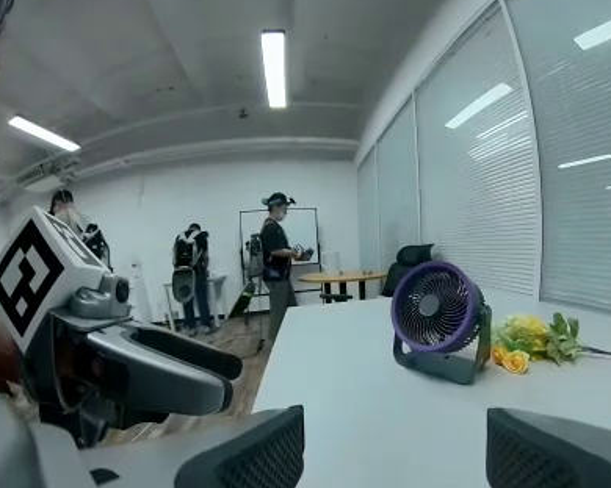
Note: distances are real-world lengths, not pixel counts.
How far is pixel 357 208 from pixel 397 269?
2.436 metres

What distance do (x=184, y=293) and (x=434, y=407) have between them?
3267 mm

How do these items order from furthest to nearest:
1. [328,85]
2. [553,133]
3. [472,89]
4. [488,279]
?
1. [328,85]
2. [472,89]
3. [488,279]
4. [553,133]

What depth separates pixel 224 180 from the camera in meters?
4.236

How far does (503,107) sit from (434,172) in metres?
0.711

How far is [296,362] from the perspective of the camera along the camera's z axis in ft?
1.531

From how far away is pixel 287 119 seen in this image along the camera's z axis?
408.9 centimetres

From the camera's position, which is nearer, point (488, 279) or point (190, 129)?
point (488, 279)

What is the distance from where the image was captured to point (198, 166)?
4.267 m

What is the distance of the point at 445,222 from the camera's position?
1412mm

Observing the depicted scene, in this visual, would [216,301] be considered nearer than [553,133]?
No

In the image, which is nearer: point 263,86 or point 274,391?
point 274,391

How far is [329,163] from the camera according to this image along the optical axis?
4.215m

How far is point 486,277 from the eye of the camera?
99.5 cm

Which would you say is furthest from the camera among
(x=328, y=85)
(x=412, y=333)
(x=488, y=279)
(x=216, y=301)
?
(x=216, y=301)

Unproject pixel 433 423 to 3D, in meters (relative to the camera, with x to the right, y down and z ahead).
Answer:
(0.141, 0.214, 0.203)

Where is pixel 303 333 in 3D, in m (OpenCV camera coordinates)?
(-0.015, 0.251, 0.656)

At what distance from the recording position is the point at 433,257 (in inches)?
61.76

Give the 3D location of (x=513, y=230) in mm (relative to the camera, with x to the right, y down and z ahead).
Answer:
(919, -109, 825)

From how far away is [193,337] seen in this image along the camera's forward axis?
3.311 metres

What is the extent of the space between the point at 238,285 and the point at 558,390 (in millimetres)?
4230

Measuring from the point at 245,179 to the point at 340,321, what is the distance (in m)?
3.908

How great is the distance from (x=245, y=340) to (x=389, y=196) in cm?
244.9
